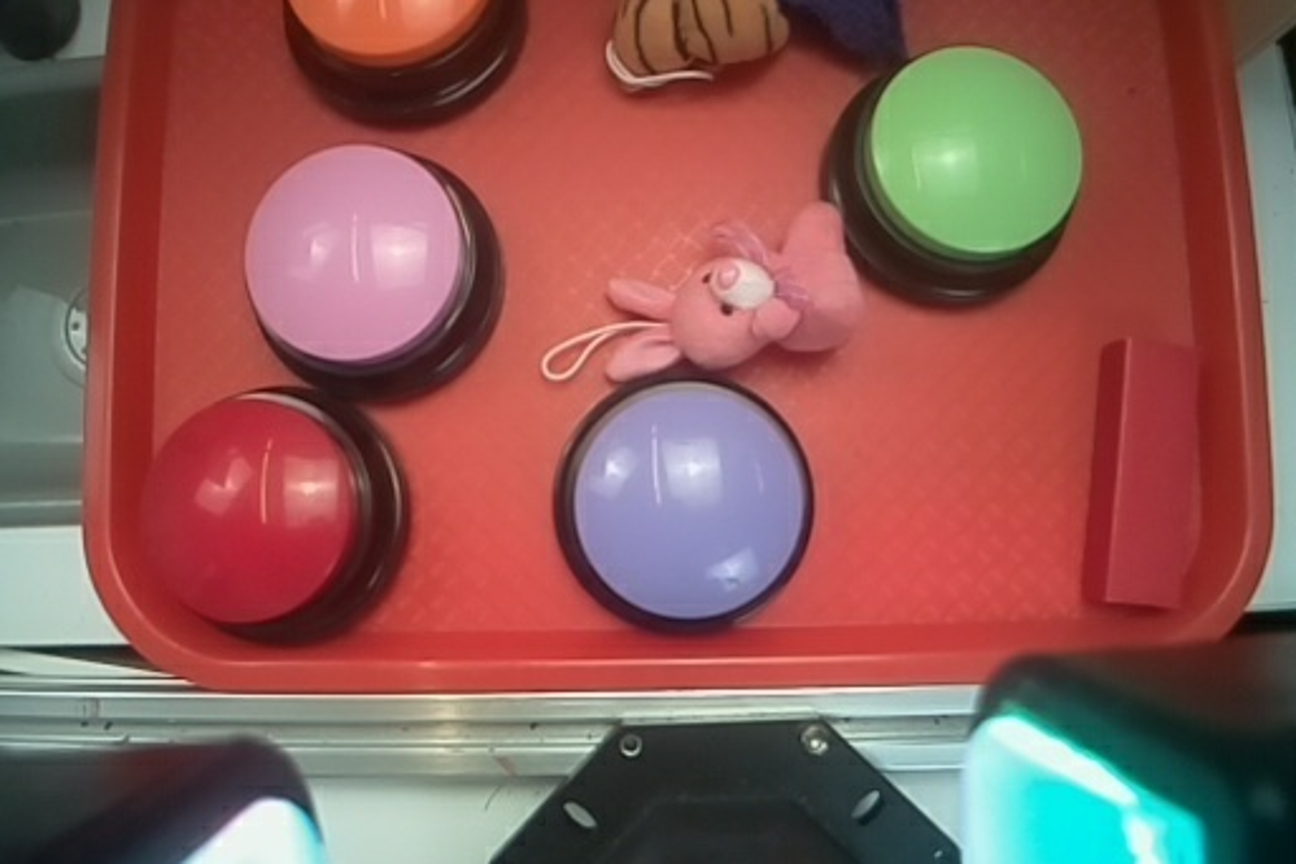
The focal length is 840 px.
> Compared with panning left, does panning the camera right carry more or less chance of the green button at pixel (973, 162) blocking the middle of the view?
more
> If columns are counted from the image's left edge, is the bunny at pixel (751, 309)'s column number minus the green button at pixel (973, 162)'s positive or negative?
negative
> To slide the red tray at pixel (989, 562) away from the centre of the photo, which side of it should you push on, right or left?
left
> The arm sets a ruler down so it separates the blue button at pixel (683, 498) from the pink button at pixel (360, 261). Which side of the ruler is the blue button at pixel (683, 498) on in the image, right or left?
right
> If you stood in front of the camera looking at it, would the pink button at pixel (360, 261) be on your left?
no
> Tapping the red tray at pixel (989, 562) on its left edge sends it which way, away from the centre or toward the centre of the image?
away from the centre
